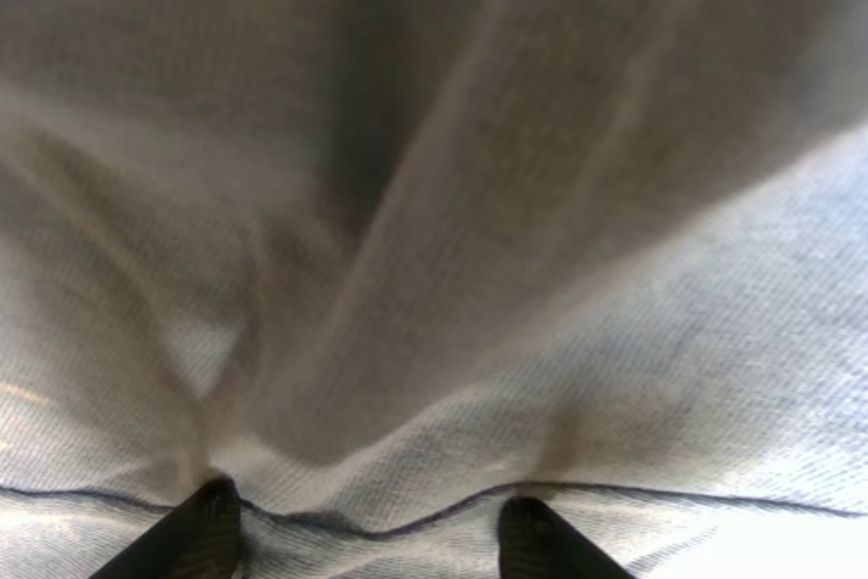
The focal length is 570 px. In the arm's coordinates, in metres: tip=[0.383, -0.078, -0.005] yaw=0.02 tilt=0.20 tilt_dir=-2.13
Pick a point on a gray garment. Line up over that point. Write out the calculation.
Gray garment: pixel (390, 255)
Where the gripper would land: (370, 508)
Offset right in the image ≈ 0.002 m
Offset up in the image ≈ 0.049 m
Image right, in the arm's axes = (cos(yaw), sin(yaw)) = (cos(0.02), sin(0.02)) = (1.000, 0.020)
Image up, in the arm's axes = (-sin(yaw), cos(yaw)) = (-0.020, 1.000)
Move = offset right × image right + offset up × image up = 0.002 × (1.000, 0.020) + 0.049 × (-0.020, 1.000) = (0.001, 0.049) m
Target = tip + move = (0.383, -0.078) + (0.001, 0.049) = (0.384, -0.029) m
Length of the move = √(0.001² + 0.049²) = 0.049 m
Lined up already (within 0.02 m)? 0.049 ≥ 0.02, so no
